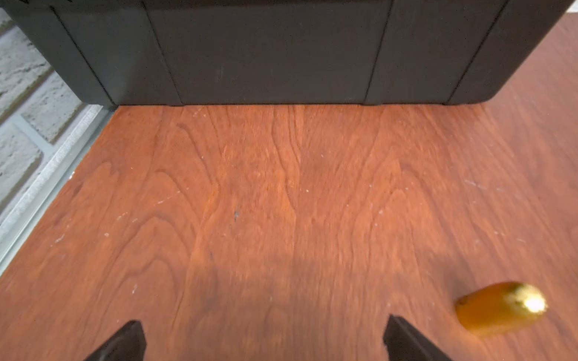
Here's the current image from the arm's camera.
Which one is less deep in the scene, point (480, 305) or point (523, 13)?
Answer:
point (480, 305)
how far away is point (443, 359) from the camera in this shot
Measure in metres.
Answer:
0.072
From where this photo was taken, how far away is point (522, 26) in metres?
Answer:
0.181
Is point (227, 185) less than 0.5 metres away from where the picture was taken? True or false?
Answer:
True
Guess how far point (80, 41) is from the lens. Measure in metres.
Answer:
0.187
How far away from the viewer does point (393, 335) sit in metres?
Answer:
0.090
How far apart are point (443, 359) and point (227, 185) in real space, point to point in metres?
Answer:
0.157
